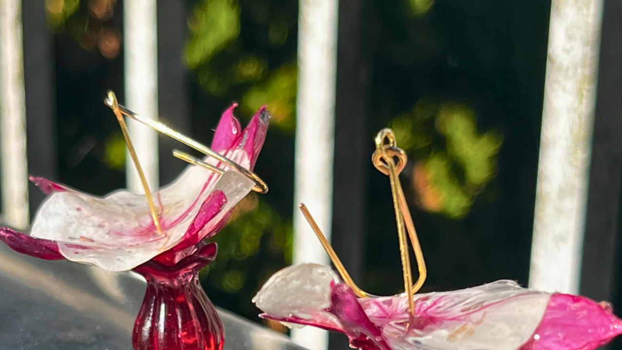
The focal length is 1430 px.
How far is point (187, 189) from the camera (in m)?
0.161
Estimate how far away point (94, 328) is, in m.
0.193
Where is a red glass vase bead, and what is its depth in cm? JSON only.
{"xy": [178, 323], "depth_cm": 15.8}
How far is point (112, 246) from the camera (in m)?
0.150
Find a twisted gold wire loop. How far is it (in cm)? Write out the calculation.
Position in the image: (404, 220)
Opposite edges: (385, 129), (411, 316)
Size in the image = √((411 - 385)² + (316 - 129)²) = 189 px
True size ≈ 1.7 cm
Depth = focal length · true size / size in the image = 1430 · 1.7 / 189 = 12.9 cm
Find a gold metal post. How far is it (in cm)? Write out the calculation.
Position in the image: (191, 143)
Opposite edges: (107, 100), (267, 186)
Size in the image = √((267 - 107)² + (186 - 100)²) = 182 px
True size ≈ 1.8 cm
Depth = focal length · true size / size in the image = 1430 · 1.8 / 182 = 14.1 cm
